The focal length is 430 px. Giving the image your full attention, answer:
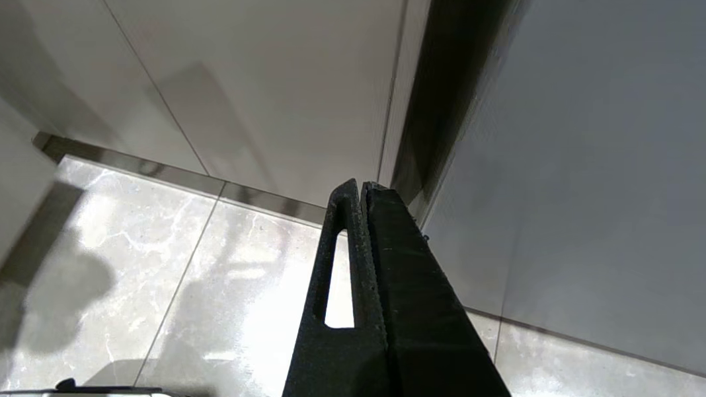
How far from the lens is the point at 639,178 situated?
1.111 feet

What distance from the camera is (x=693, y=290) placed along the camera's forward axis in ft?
1.566

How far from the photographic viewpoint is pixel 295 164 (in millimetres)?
694

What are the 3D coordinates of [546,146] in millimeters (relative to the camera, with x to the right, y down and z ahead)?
(149, -40, 340)

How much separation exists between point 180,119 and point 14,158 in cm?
40.5

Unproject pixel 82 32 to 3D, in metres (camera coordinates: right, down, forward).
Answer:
(-0.335, -0.205, 0.510)

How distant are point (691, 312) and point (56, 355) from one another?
3.272 ft

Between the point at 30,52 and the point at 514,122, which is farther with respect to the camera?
the point at 30,52

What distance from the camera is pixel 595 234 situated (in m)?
0.434

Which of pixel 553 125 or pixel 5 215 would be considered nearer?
pixel 553 125

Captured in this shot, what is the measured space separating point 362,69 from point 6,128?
71.1 centimetres

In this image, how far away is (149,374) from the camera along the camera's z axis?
0.737m

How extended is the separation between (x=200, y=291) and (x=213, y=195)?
0.674 feet

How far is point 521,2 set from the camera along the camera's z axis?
0.801 ft

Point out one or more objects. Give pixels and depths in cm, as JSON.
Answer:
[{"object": "marble floor", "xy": [183, 283], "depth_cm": 81.0}]

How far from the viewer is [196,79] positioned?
21.30 inches

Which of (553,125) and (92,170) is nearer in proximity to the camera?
(553,125)

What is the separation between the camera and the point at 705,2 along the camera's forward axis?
0.695ft
